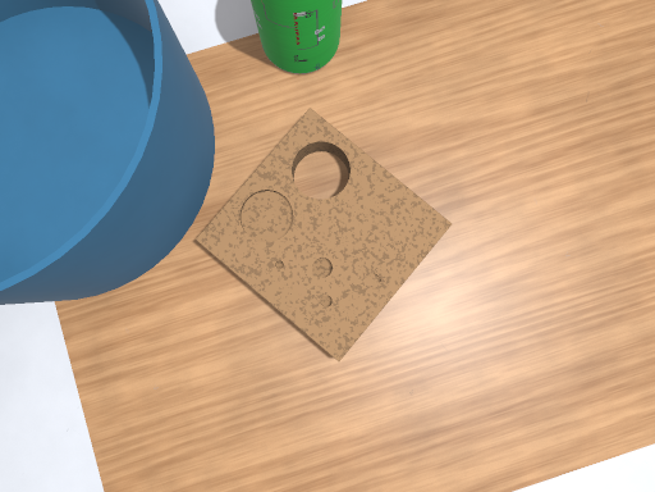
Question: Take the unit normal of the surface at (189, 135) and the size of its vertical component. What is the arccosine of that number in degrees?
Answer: 89 degrees

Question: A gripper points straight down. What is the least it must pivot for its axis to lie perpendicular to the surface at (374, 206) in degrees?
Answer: 0 degrees

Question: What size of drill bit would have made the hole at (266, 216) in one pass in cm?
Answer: 4 centimeters

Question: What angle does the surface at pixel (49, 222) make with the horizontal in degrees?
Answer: 0 degrees

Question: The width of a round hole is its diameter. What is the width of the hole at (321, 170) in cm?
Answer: 4 centimeters

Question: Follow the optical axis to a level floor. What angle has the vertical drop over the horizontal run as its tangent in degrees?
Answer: 84 degrees

